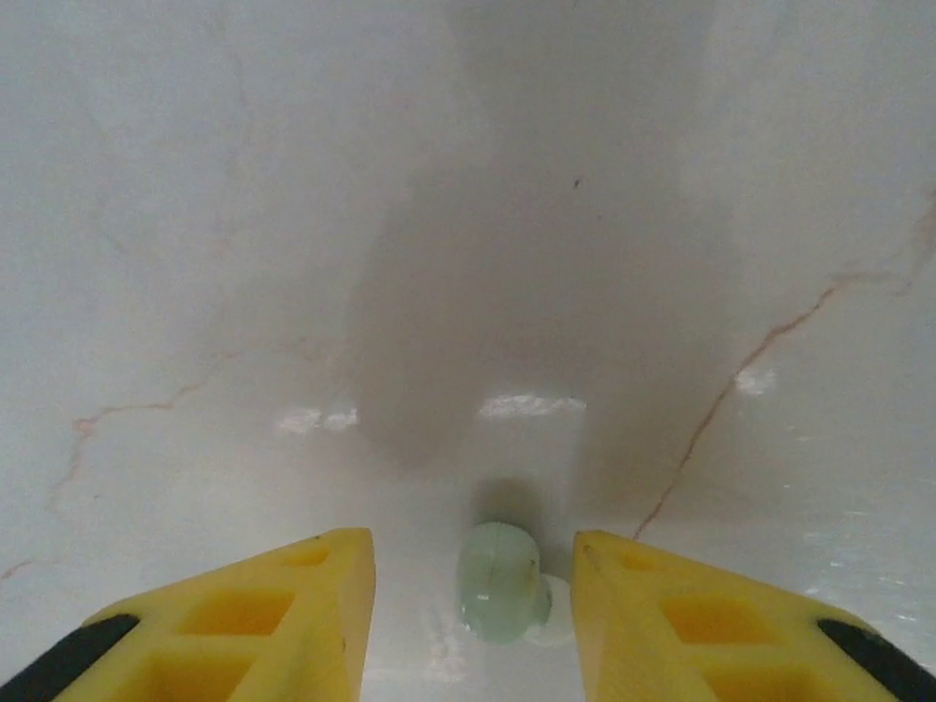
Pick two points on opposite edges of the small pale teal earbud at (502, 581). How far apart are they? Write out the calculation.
Physical size ≈ 1.9 cm
Endpoints: (500, 523), (506, 641)
Apparent size = √((506 − 500)² + (641 − 523)²) = 118 px
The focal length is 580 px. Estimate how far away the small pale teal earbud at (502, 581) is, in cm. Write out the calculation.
Depth = focal length × physical size ÷ apparent size = 580 × 1.9 ÷ 118 = 9.3 cm
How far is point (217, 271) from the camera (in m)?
0.089
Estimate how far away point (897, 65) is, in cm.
6.3
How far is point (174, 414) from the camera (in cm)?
10.4
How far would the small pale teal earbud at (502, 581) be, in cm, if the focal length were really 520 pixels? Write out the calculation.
Depth = focal length × physical size ÷ apparent size = 520 × 1.9 ÷ 118 = 8.4 cm
